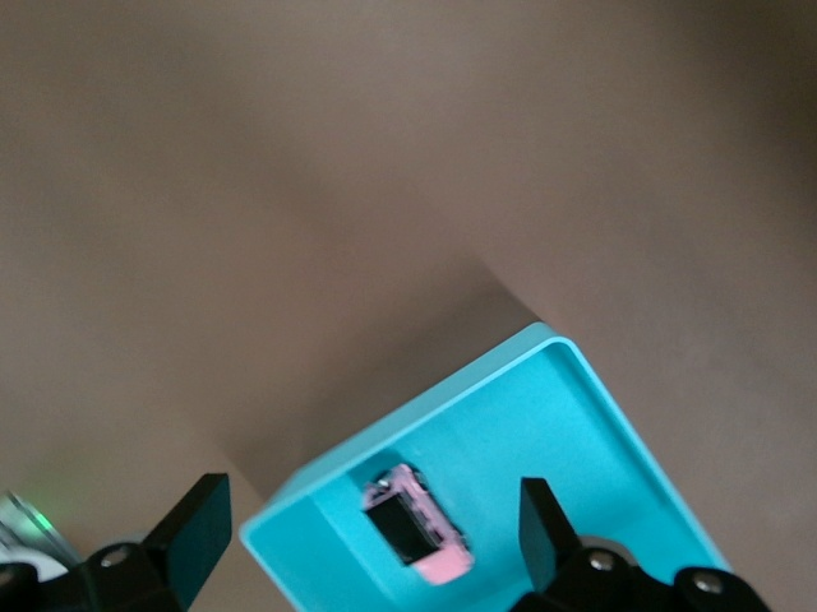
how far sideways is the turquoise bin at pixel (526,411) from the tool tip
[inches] 4.8 in to the right to line up with the turquoise bin at pixel (526,411).
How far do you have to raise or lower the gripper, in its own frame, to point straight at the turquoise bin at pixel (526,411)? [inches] The TCP, moving up or down in the tool frame to center on the turquoise bin at pixel (526,411), needs to go 2.9 in down.
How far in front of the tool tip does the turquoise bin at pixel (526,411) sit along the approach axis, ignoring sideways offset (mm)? I'd say 298 mm.
